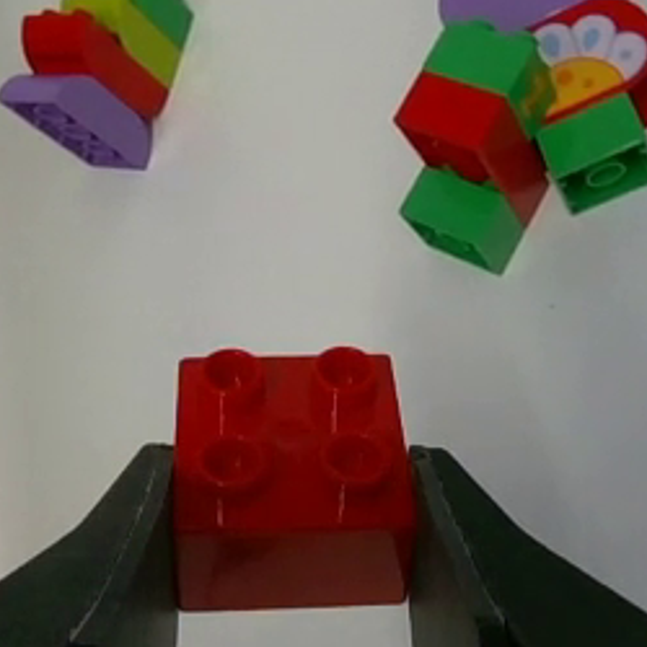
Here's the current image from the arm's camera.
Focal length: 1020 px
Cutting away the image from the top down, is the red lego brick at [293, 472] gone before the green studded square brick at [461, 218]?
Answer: No
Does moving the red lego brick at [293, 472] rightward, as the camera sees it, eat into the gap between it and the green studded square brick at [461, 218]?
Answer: Yes
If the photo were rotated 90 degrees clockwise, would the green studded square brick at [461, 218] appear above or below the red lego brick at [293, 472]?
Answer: Below
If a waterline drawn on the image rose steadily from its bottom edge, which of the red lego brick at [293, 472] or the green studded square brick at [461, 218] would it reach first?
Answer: The red lego brick
